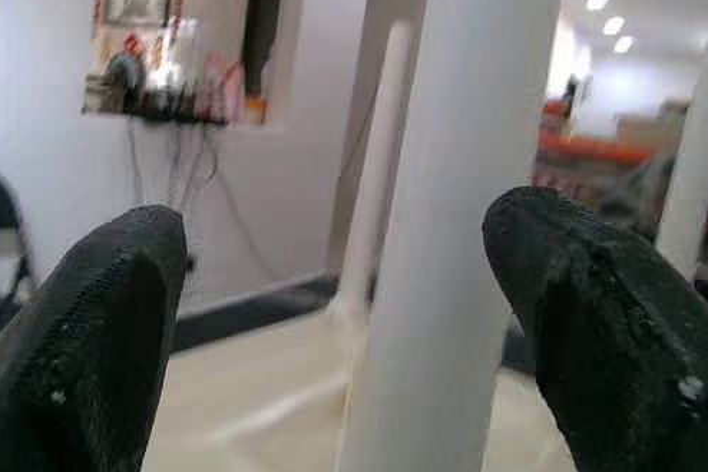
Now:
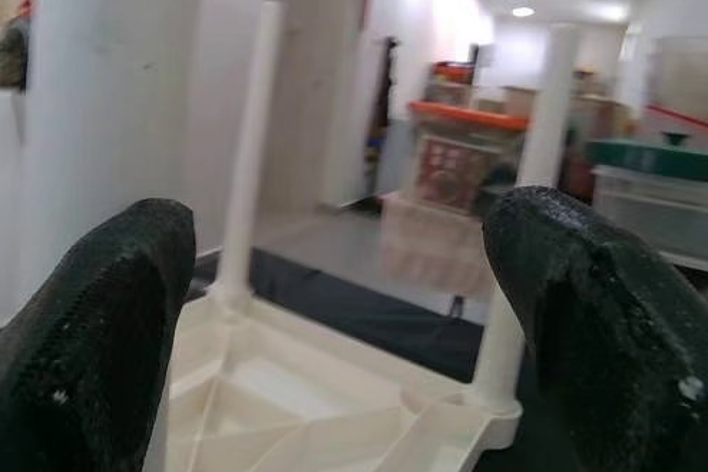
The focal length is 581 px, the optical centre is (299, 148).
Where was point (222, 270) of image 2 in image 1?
[342, 288]
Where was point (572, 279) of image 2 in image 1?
on the gripper
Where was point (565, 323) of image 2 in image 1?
on the gripper
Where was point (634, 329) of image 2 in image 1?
on the gripper
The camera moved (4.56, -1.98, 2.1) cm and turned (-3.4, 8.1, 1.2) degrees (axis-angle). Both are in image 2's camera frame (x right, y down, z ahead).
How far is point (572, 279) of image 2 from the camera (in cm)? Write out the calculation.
Match in image 1: it moves with the camera, so can't triangulate
Estimated depth ≈ 7.2 cm
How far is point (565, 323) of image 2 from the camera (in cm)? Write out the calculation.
Match in image 1: it moves with the camera, so can't triangulate
Estimated depth ≈ 7.3 cm
